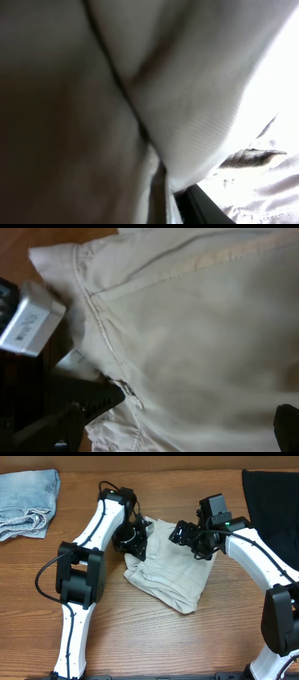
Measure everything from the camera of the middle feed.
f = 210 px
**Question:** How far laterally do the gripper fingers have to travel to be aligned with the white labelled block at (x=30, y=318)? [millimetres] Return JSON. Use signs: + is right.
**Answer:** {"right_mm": -95}

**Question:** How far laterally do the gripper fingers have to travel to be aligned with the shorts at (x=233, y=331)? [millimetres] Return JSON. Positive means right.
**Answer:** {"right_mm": 40}

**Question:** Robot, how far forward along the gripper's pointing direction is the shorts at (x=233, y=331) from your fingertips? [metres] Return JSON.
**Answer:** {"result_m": 0.073}

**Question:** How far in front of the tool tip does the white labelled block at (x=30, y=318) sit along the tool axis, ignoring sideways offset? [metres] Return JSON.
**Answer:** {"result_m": 0.055}

